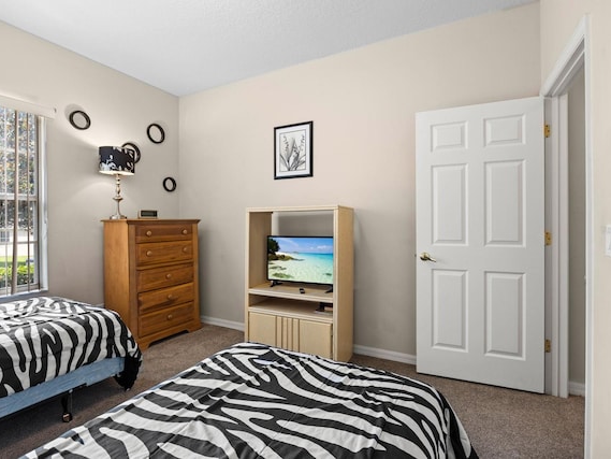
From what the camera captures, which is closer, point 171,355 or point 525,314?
point 525,314

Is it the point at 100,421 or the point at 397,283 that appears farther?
the point at 397,283

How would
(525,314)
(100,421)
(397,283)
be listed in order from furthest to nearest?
(397,283)
(525,314)
(100,421)

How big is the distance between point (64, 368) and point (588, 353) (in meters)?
2.67

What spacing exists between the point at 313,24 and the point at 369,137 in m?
1.00

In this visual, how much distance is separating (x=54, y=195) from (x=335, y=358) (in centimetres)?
279

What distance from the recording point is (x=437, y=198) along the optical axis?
2.61 m

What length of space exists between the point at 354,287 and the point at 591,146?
1988 mm

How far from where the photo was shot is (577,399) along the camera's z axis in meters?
2.30

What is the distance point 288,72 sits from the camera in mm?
3425

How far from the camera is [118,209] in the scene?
3.36m

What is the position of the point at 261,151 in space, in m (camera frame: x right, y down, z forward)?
(-0.46, -0.82, 3.60)

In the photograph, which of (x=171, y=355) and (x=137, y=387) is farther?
(x=171, y=355)

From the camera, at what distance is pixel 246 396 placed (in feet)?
4.10

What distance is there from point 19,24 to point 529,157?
394cm

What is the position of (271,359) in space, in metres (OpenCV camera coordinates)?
(-0.16, 0.60, 1.58)

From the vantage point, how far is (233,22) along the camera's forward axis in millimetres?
2666

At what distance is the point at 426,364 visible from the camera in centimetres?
265

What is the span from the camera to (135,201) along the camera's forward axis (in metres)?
3.67

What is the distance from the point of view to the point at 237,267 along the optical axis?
3796 mm

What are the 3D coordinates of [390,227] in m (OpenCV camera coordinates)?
(0.72, -0.02, 2.96)

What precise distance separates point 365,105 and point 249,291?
194 cm

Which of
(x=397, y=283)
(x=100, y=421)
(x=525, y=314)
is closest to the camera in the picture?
(x=100, y=421)
